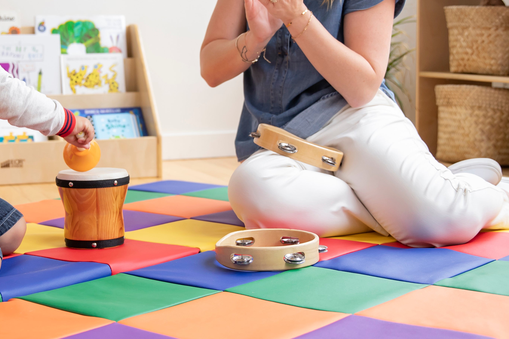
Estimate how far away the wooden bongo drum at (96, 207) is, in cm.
152.1
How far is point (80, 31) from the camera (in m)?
3.06
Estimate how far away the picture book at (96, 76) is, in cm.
300.2
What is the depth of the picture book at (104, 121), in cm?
292.8
